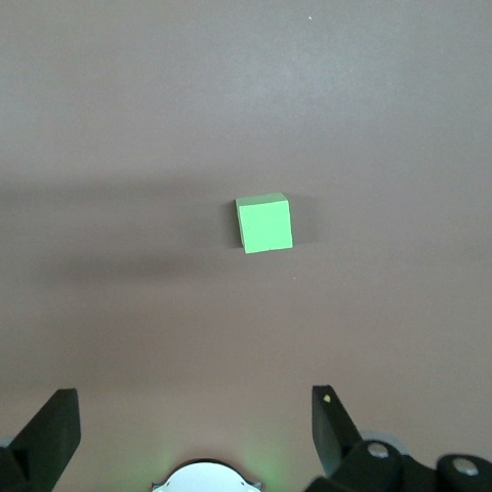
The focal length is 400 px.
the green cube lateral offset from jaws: 6 cm to the right.
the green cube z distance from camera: 48 cm.
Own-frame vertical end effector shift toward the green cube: Up.
